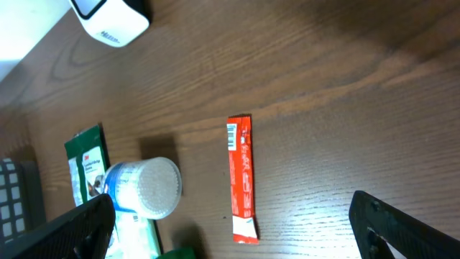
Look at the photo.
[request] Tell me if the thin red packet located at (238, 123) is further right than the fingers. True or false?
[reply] true
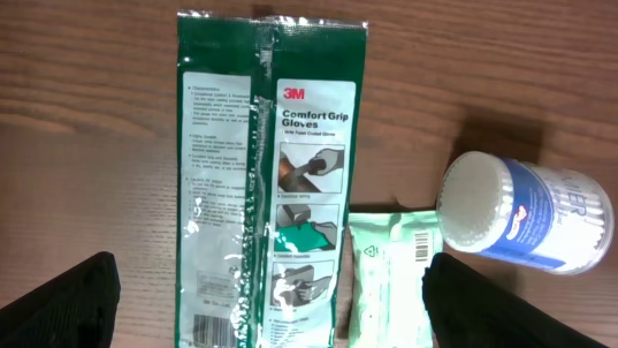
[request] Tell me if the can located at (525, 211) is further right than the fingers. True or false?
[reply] true
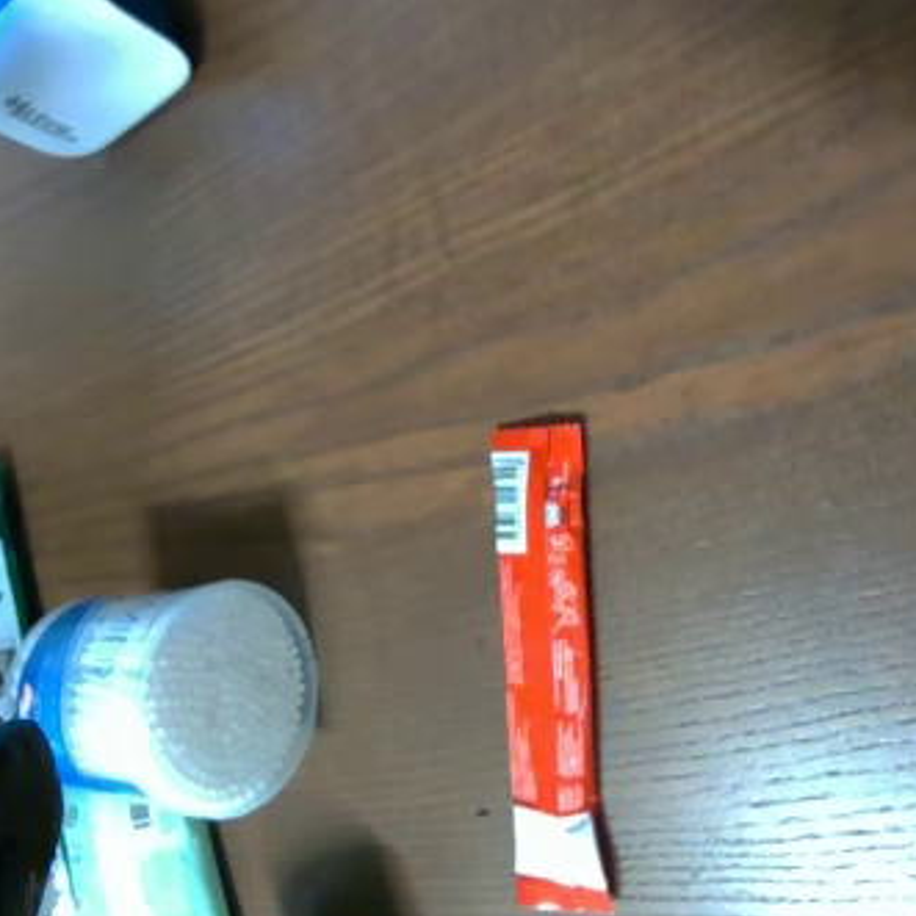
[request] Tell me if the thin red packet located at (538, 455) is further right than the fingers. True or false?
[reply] true
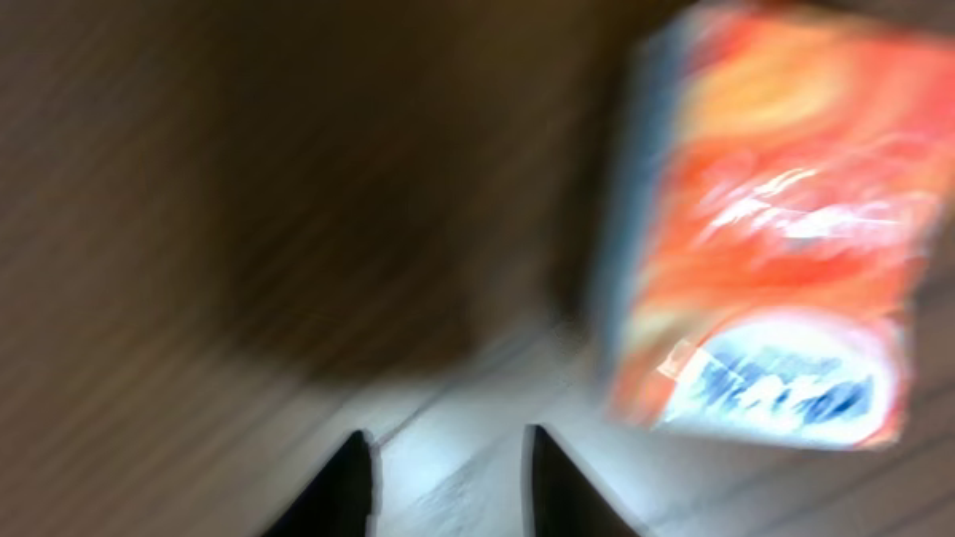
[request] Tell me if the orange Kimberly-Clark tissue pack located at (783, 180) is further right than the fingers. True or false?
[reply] true
